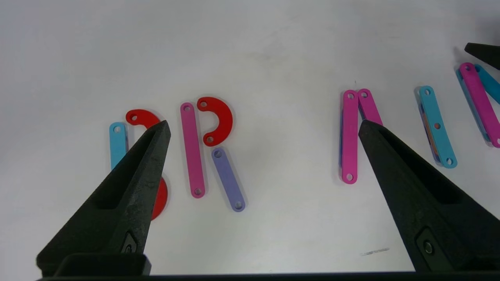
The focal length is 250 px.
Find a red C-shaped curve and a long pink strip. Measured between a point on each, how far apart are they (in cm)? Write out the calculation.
Red C-shaped curve: at (209, 104), depth: about 35.0 cm
Long pink strip: at (349, 110), depth: about 34.7 cm
Offset in the image plane: about 19.5 cm
Depth offset = 35.0 - 34.7 = 0.3 cm
Total distance = sqrt(offset in the image plane^2 + depth offset^2) = sqrt(19.5^2 + 0.3^2) = 19.5 cm
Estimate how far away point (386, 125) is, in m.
0.355
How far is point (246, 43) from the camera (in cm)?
37.7
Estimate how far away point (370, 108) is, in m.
0.349
